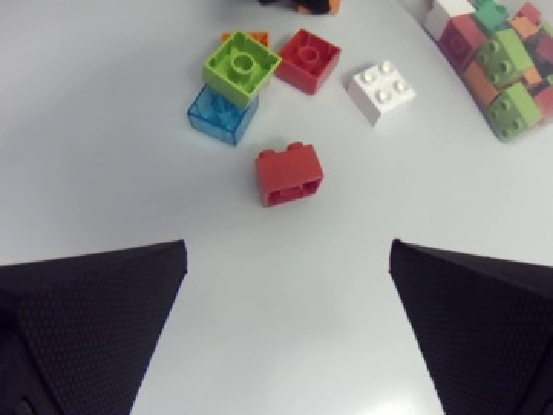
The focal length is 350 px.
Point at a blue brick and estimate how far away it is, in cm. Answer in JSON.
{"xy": [218, 112], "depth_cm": 19.8}
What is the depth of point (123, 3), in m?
0.25
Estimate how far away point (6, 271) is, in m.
0.05
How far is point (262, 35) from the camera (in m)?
0.22
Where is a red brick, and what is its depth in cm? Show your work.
Location: (287, 170)
Edge pixels: (257, 181), (319, 163)
Size in the image = sqrt((319 - 257)**2 + (181 - 163)**2) = 65 px
Actual size ~ 3.3 cm
Distance = focal length * actual size / size in the image = 350 * 3.3 / 65 = 17.8 cm
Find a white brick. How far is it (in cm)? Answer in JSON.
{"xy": [382, 89], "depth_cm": 21.4}
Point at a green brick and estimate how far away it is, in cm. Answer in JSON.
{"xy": [241, 63], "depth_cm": 19.1}
